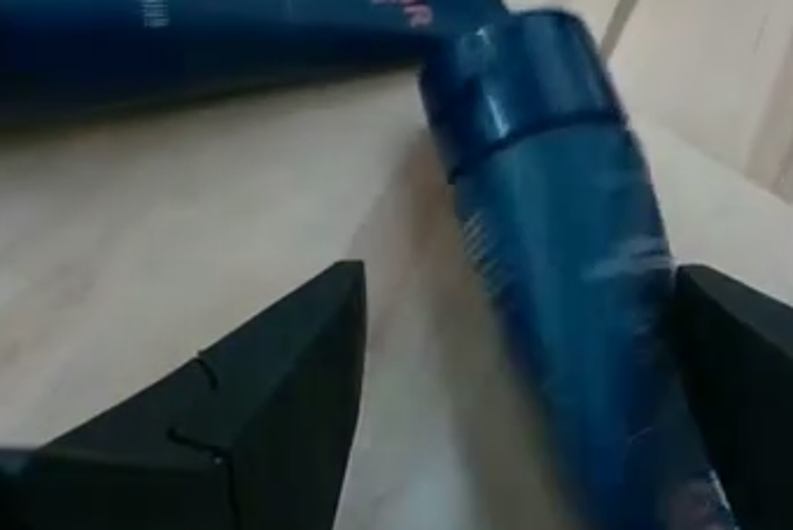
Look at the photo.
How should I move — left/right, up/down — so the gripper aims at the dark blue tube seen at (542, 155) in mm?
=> 2 to the right, 22 up
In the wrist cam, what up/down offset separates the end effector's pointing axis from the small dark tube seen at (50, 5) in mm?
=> 42 up
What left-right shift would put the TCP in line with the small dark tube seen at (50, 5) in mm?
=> 60 to the left
